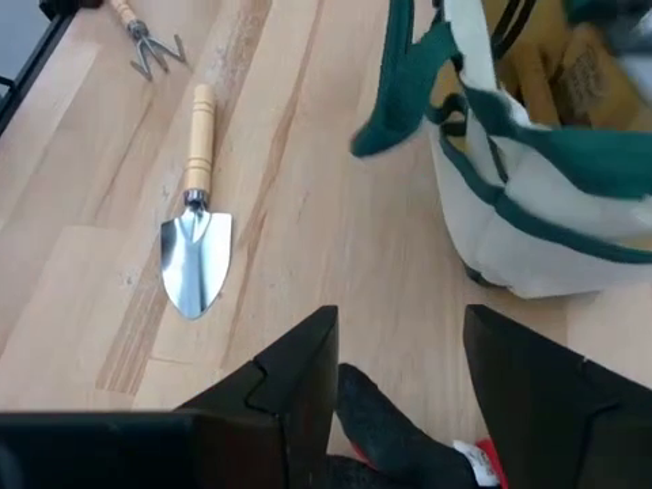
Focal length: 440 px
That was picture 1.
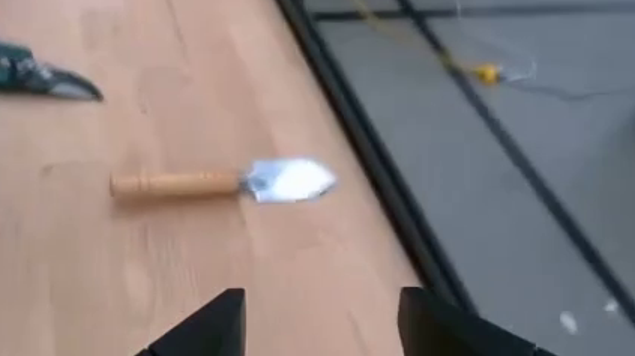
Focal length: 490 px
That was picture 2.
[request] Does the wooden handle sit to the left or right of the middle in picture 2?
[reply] left
